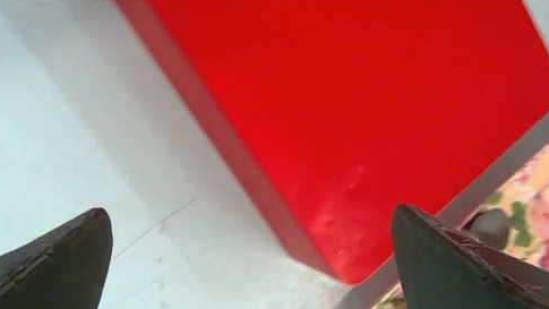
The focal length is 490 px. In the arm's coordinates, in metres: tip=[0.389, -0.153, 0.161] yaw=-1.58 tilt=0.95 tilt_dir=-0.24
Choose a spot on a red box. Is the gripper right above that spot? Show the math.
Red box: pixel (320, 2)
Where the gripper would land: (175, 194)
Error right in the image ≈ 0.065 m
Error up in the image ≈ 0.100 m
Image right, in the arm's axes = (cos(yaw), sin(yaw)) = (cos(-1.58), sin(-1.58)) = (-0.009, -1.000)
Image up, in the arm's axes = (-sin(yaw), cos(yaw)) = (1.000, -0.009)
Move = error right * image right + error up * image up = 0.065 * (-0.009, -1.000) + 0.100 * (1.000, -0.009) = (0.099, -0.066) m
Goal = tip + move = (0.389, -0.153) + (0.099, -0.066) = (0.488, -0.219) m
Length of the move = sqrt(0.099^2 + (-0.066)^2) = 0.119 m
Lined up (within 0.02 m)? 0.119 >= 0.02, so no
